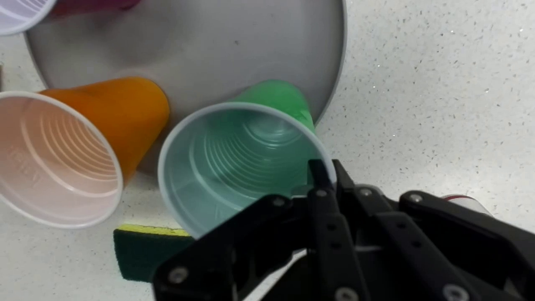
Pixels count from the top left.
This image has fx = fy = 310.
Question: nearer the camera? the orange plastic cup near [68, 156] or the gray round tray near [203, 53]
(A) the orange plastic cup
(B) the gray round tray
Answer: (A) the orange plastic cup

